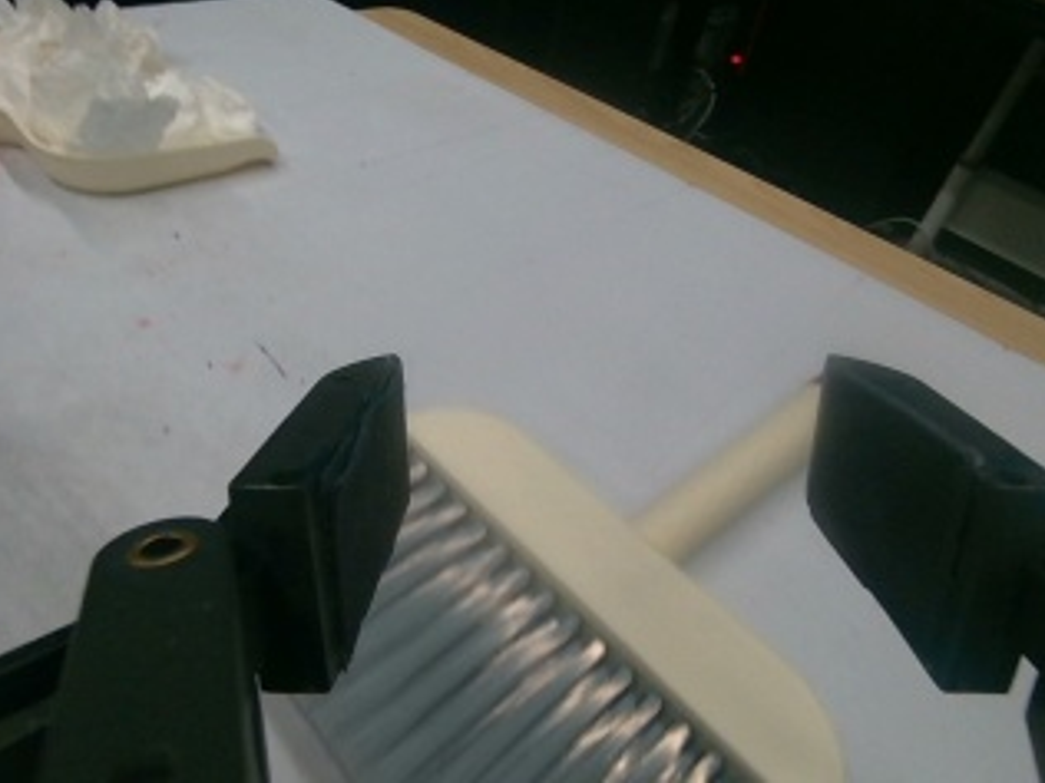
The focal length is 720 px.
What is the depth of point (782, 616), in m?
0.227
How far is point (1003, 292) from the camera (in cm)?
151.4
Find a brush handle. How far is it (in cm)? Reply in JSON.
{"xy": [762, 460], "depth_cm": 27.7}
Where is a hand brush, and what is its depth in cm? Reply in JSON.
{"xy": [553, 665], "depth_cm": 20.1}
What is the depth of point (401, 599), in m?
0.205
